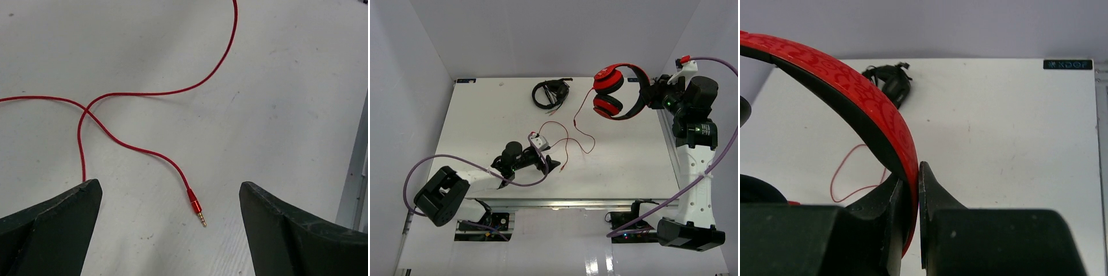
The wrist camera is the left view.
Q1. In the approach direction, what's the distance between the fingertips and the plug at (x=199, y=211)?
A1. 0.035 m

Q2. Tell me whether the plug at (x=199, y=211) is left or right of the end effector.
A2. Right

